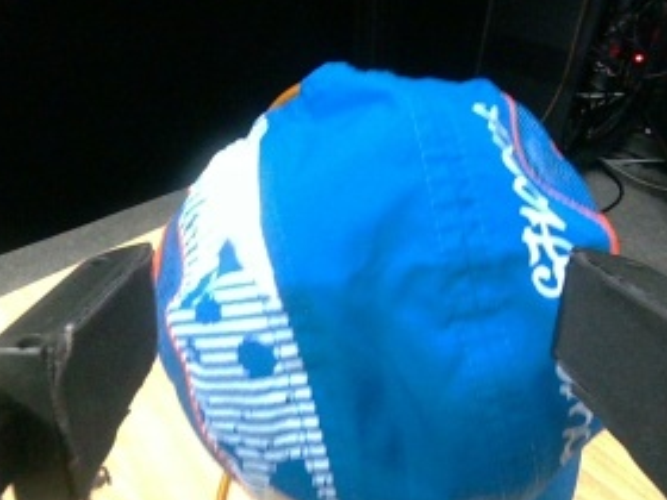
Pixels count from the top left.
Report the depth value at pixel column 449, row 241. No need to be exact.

126 millimetres

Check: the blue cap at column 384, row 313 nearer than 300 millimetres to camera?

yes

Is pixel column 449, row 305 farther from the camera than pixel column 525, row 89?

no

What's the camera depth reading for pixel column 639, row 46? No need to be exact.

1665 millimetres

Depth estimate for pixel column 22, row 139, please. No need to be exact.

1109 millimetres

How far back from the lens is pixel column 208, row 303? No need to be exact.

137 millimetres

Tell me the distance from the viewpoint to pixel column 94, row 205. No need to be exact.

1298 millimetres

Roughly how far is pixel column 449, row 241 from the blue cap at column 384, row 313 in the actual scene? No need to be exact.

23 millimetres

